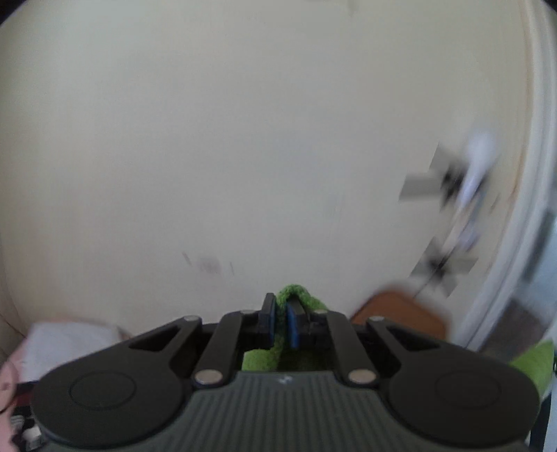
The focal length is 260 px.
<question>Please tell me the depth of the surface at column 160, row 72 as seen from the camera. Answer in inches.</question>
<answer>10.4 in</answer>
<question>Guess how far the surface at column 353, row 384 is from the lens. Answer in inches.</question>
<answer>2.4 in</answer>
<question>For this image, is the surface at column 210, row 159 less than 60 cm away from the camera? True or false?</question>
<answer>true</answer>
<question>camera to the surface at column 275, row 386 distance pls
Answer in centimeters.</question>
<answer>6.0 cm</answer>
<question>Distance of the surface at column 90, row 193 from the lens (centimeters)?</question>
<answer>31.2 cm</answer>
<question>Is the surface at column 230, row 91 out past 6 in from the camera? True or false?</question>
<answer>true</answer>
